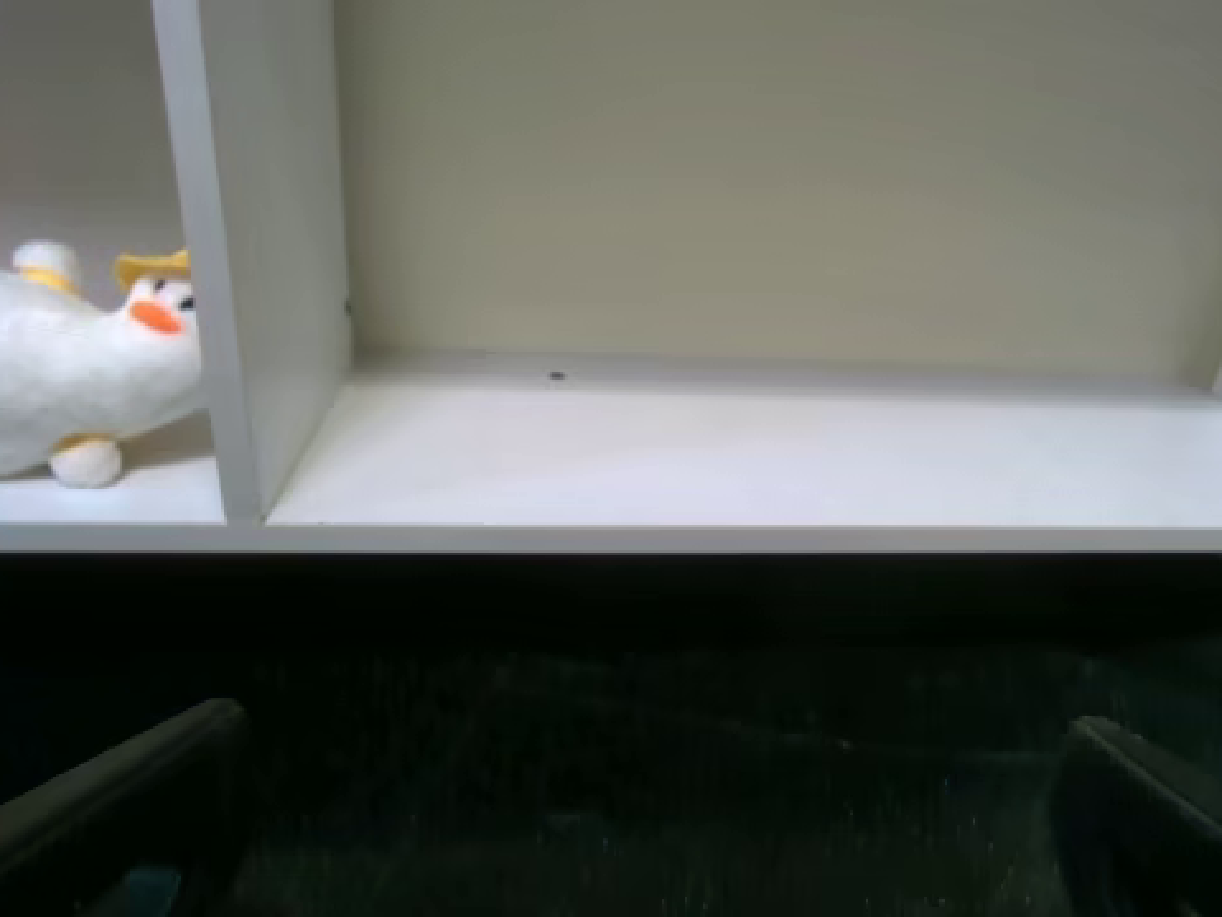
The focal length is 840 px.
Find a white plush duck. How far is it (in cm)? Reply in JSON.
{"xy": [24, 378], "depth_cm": 29.1}
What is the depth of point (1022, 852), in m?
0.305
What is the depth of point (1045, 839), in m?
0.313
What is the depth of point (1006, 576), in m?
0.482
